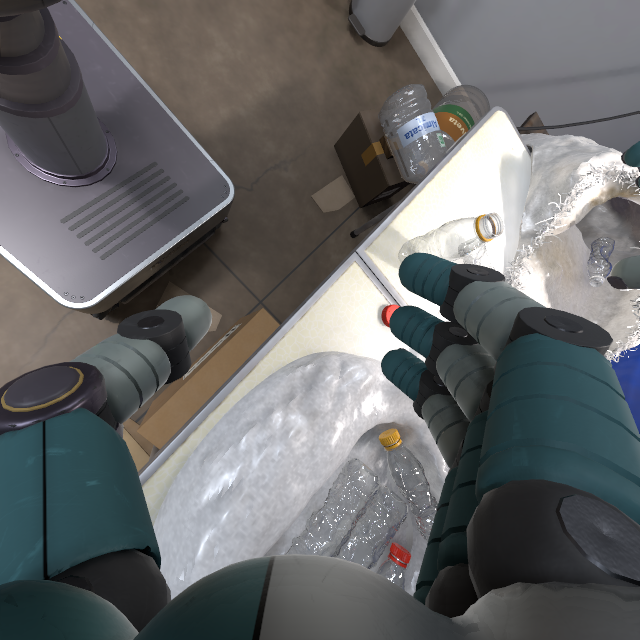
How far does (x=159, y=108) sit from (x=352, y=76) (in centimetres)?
104.1

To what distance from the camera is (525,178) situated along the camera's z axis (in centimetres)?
74.5

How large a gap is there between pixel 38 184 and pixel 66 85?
27.5cm

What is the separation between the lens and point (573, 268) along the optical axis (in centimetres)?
80.0

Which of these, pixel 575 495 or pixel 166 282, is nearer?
pixel 575 495

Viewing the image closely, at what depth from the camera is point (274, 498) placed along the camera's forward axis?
36.3 cm

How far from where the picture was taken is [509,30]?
1.337m

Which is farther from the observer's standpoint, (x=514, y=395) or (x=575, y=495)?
(x=514, y=395)

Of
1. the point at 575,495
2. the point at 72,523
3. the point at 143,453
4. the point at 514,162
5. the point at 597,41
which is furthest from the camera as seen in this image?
the point at 597,41

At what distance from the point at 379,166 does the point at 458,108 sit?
21.11 inches

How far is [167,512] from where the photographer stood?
35.9 centimetres

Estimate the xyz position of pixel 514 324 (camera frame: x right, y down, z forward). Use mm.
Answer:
(74, 2, 114)

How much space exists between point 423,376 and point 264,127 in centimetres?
134.0

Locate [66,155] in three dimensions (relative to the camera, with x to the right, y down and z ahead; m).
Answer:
(-0.530, -0.344, 0.622)

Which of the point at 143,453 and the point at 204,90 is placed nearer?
the point at 143,453

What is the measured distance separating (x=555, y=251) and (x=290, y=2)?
4.985ft

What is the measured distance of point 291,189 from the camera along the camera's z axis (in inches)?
48.89

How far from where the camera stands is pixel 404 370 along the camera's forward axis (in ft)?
0.670

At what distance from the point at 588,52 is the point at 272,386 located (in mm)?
1873

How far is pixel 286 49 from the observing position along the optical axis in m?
1.280

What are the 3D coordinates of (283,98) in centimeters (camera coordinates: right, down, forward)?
(-15.4, -93.5, 125.7)

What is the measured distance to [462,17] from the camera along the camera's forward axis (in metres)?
1.405

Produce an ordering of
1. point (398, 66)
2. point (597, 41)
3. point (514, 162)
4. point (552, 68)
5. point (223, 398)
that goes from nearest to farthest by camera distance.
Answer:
point (223, 398) < point (514, 162) < point (597, 41) < point (552, 68) < point (398, 66)
